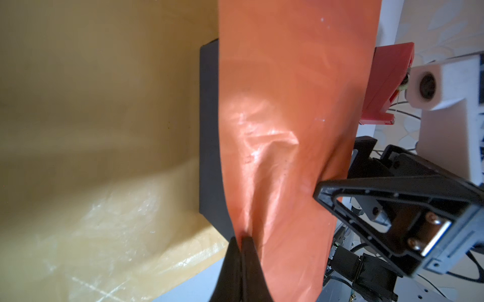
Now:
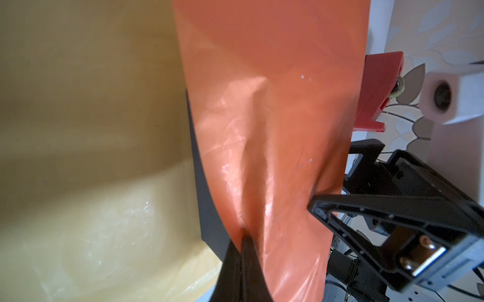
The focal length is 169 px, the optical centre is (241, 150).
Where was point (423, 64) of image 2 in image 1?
[434, 61]
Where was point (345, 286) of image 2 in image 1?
[351, 282]
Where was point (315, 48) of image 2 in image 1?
out of view
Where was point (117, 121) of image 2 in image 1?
[143, 66]
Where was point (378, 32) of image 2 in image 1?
[388, 26]
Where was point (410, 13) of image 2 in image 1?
[421, 10]
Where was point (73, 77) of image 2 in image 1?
[107, 15]
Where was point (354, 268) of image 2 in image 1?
[360, 265]
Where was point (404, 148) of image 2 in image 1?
[413, 146]
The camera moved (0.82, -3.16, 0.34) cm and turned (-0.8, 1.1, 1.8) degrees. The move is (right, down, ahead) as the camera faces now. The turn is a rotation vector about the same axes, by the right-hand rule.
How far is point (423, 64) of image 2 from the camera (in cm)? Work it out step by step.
Same point in image 1: (434, 61)
Lens distortion: small, but non-square pixels can throw off triangulation
Depth ≈ 49.8 cm
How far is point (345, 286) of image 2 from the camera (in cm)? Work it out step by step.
Same point in image 1: (351, 282)
Lens distortion: small, but non-square pixels can throw off triangulation
Depth ≈ 43.1 cm
